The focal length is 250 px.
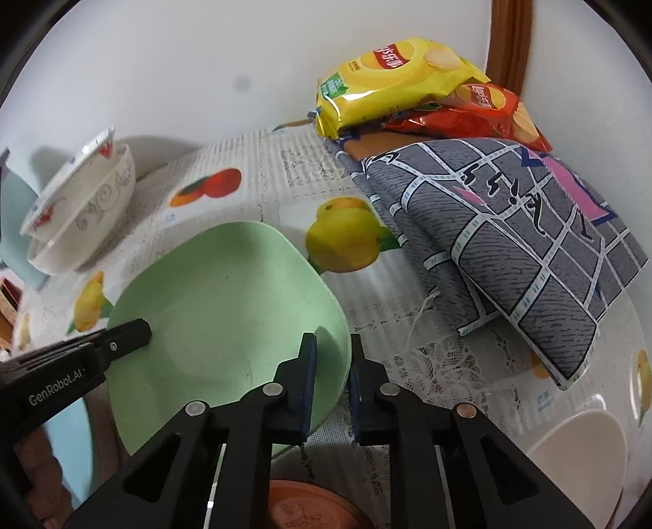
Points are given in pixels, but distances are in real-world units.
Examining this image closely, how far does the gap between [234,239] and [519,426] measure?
0.716ft

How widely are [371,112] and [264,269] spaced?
0.593 ft

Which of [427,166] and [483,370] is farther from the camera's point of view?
[427,166]

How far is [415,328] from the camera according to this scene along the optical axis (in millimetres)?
136

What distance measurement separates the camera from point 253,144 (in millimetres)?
269

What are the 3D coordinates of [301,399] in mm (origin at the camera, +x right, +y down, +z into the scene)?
(-10, 40, 75)

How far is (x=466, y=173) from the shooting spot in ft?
0.49

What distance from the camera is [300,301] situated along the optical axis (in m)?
0.14

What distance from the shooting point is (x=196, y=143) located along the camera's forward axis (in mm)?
289

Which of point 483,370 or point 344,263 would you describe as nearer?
point 483,370

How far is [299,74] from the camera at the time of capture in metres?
0.26

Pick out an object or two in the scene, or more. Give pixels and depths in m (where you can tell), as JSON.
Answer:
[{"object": "orange plate", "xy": [309, 508]}, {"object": "cream bowl", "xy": [579, 455]}, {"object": "light green squarish plate", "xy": [228, 309], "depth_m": 0.150}, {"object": "folded grey checked cloth", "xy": [521, 235]}]

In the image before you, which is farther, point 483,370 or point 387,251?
point 387,251

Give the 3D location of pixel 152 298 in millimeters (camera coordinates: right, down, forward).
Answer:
(-126, 15, 144)

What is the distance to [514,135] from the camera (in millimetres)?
184

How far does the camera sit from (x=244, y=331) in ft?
0.47

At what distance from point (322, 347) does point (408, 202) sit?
0.302ft

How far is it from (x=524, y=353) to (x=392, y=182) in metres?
0.13
